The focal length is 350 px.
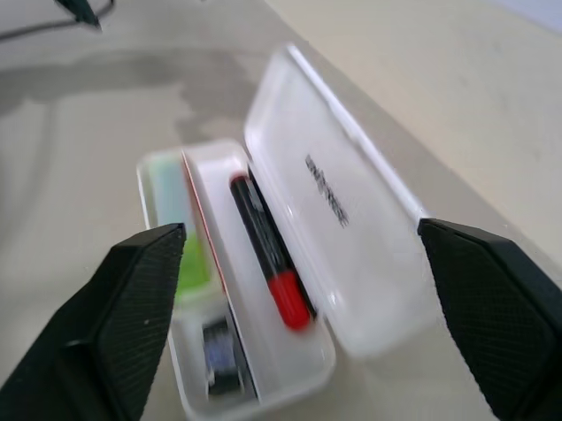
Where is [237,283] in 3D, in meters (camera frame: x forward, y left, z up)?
(0.229, 0.029, -0.048)

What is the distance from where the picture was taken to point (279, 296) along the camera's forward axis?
209mm

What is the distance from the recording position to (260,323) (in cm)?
21.1

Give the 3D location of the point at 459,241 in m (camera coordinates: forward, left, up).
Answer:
(0.082, -0.042, -0.007)

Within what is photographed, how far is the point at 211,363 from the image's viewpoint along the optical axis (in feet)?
0.619

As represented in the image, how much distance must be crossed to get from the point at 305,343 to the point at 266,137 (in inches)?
5.55

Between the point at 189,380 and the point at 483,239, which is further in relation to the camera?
the point at 189,380

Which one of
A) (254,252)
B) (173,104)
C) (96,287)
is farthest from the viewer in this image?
(173,104)

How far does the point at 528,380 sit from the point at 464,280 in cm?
2.3

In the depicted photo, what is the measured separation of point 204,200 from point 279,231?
71 mm

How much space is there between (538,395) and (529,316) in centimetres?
1.4

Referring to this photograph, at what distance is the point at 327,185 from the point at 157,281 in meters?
0.127

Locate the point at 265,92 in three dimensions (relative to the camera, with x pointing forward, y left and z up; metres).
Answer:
(0.249, 0.011, 0.085)

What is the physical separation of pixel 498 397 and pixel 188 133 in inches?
11.99

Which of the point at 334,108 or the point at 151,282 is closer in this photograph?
the point at 151,282

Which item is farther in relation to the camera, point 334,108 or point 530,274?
point 334,108

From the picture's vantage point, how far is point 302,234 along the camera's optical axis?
8.59 inches

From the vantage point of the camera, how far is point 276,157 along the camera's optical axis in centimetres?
24.2

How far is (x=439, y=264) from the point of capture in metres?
0.093

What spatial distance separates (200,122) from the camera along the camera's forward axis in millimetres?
335

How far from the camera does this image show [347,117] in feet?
0.554

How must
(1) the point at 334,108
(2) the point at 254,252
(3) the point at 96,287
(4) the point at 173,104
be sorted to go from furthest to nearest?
(4) the point at 173,104 → (2) the point at 254,252 → (1) the point at 334,108 → (3) the point at 96,287

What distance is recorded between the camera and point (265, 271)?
22.1 cm
